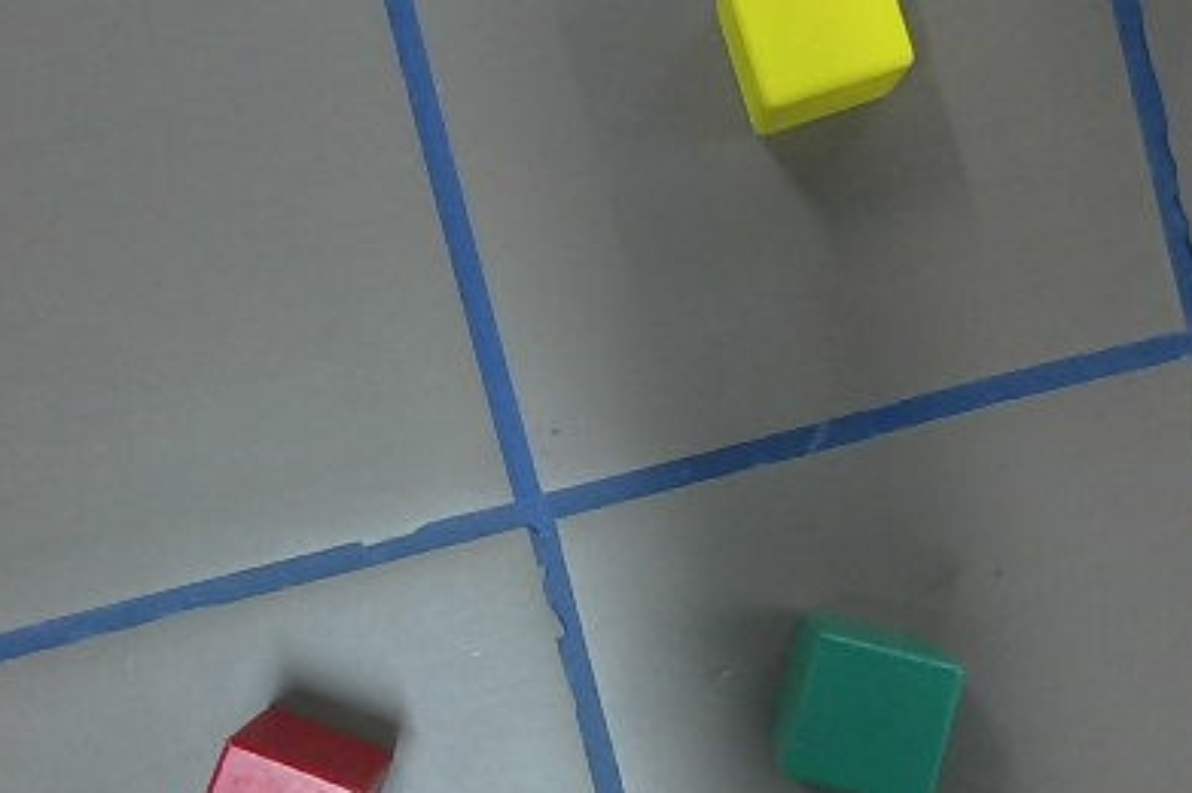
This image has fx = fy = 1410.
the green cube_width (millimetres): 54
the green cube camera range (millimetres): 449
